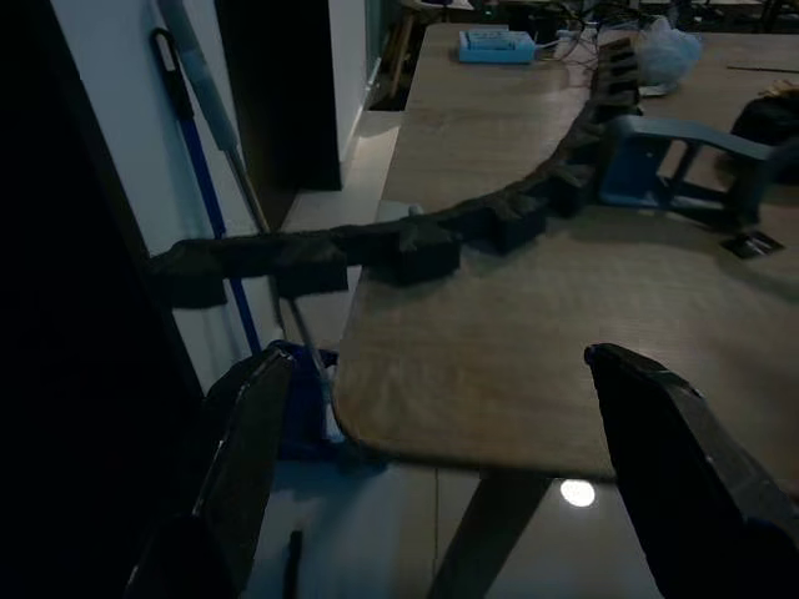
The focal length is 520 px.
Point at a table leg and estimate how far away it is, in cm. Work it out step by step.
Location: (503, 504)
Edges: (461, 524), (510, 548)
Size in the image = √((510 − 461)² + (548 − 524)²) = 55 px
True size ≈ 4.3 cm
Depth = focal length × true size / size in the image = 520 × 4.3 / 55 = 40.7 cm
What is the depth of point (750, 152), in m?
0.283
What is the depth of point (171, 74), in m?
0.627
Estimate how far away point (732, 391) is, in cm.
20.5
